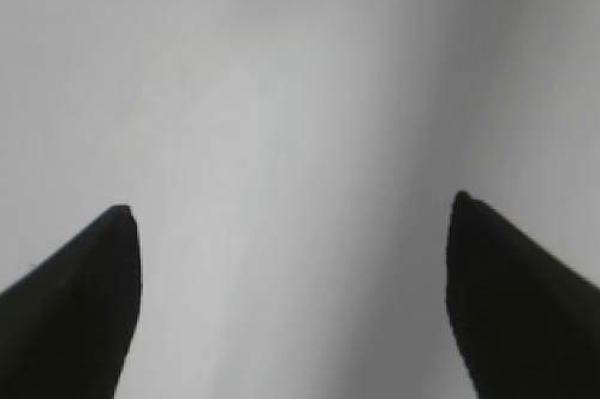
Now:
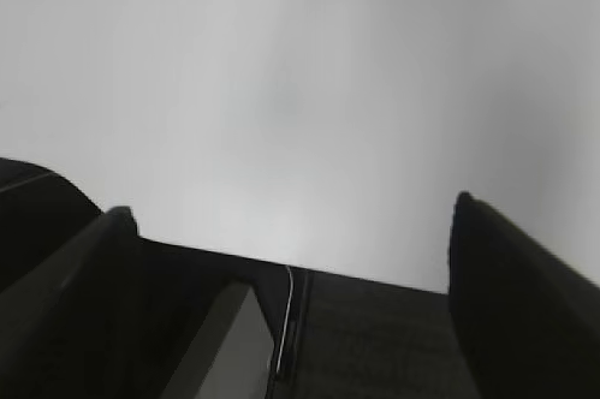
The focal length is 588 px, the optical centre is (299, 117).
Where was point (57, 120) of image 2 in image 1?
out of view
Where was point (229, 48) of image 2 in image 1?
out of view
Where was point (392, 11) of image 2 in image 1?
[291, 387]
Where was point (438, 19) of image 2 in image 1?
[331, 394]
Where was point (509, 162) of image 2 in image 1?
out of view
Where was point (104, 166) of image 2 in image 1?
out of view
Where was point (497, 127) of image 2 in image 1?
out of view
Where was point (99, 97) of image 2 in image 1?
out of view
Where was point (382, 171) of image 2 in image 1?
out of view
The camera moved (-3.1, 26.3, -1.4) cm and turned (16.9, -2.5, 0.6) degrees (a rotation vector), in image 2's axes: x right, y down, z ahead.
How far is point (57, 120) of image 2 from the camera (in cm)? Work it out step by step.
Match in image 1: out of view, so can't triangulate
Depth ≈ 27.1 cm
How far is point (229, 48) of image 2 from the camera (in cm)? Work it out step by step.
Match in image 1: out of view, so can't triangulate
Depth ≈ 26.5 cm
